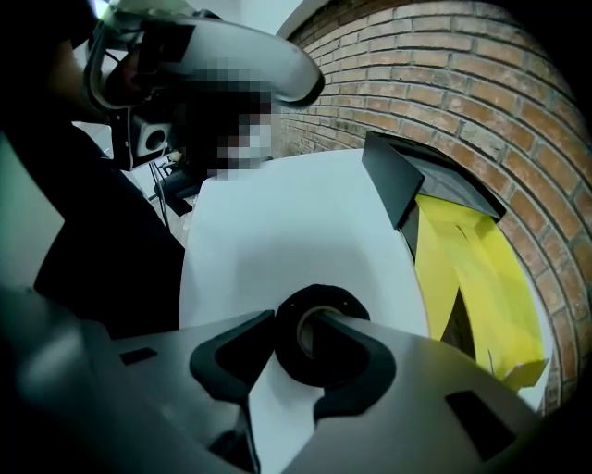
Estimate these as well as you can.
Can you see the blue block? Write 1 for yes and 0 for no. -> 0
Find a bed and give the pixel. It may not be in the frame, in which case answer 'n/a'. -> n/a
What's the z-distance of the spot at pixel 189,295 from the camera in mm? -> 124
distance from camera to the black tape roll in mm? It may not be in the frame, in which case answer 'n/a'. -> 93
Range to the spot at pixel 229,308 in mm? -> 118
